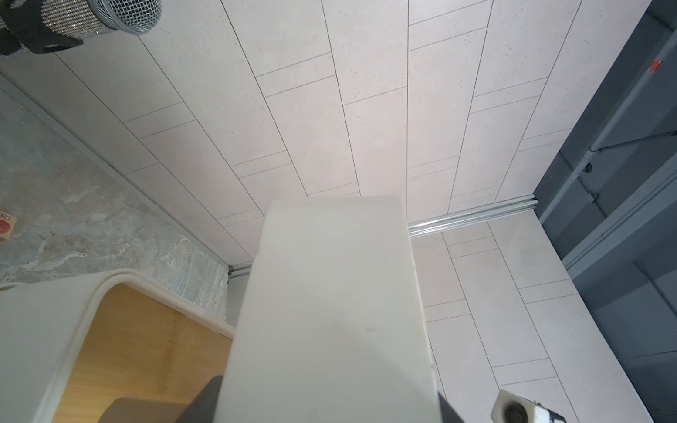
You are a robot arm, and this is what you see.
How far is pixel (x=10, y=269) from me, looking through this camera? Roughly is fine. Roughly 33 cm.
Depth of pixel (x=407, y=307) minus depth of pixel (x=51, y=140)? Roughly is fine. Around -34 cm, I think.
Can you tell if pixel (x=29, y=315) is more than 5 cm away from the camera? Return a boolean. True
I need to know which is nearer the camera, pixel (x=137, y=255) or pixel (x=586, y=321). Should be pixel (x=137, y=255).
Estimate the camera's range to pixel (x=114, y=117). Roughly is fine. Approximately 48 cm.
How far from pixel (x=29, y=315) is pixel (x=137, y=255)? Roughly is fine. Approximately 51 cm.
